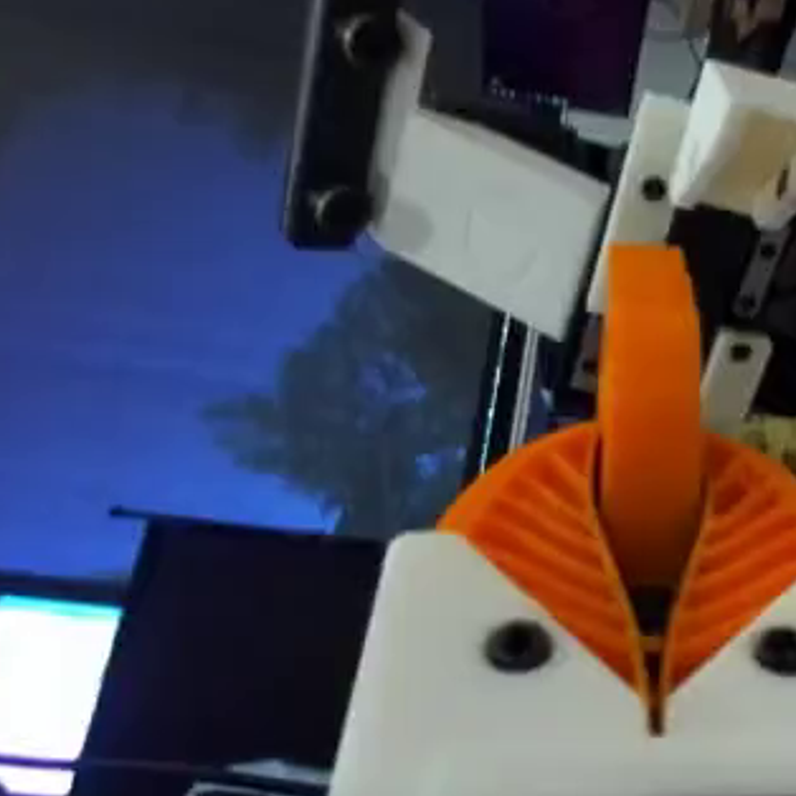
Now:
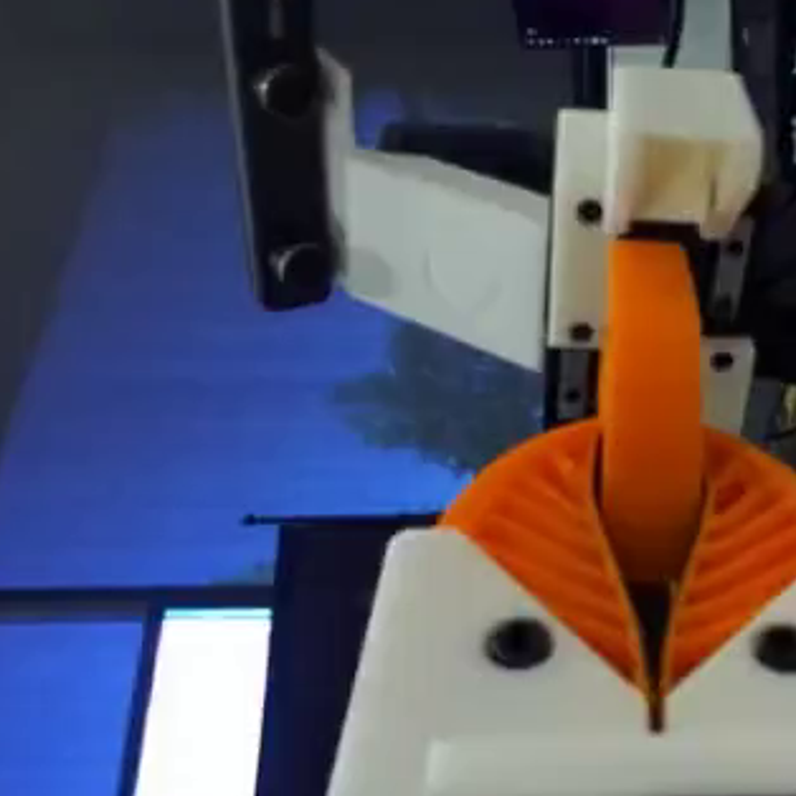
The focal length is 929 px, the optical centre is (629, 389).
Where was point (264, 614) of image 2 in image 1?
[110, 610]
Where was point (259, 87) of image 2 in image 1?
[343, 31]
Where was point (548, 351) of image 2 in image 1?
[575, 329]
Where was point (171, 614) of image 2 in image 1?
[4, 601]
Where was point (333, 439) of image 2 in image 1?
[218, 445]
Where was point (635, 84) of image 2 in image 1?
[724, 80]
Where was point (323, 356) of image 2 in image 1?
[222, 358]
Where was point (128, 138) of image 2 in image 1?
[52, 104]
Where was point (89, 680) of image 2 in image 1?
out of view
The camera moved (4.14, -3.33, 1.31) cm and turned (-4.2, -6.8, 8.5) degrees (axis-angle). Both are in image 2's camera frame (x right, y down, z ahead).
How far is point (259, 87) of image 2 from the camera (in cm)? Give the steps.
Same point in image 1: (343, 31)
Lens distortion: small
Corrected for the turn = (343, 31) rotated by (4.2, 6.8, -8.5) degrees = (399, 2)
Parallax in x = 399 - 259 = 140 px
Pixels from centre = 399 - 629 = -230 px
Depth = (focal length * move right - pixels from centre * move ahead) / parallax = (929 * 4.14 - (-230) * 1.31) / 140 = (3846.06 - (-301.3)) / 140 = 4147.36 / 140 = 29.6 cm
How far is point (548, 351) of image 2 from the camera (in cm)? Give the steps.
Same point in image 1: (575, 329)
Lens distortion: small
Corrected for the turn = (575, 329) rotated by (4.2, 6.8, -8.5) degrees = (672, 261)
Parallax in x = 672 - 548 = 124 px
Pixels from centre = 672 - 629 = 43 px
Depth = (focal length * move right - pixels from centre * move ahead) / parallax = (929 * 4.14 - 43 * 1.31) / 124 = (3846.06 - 56.33) / 124 = 3789.73 / 124 = 30.6 cm
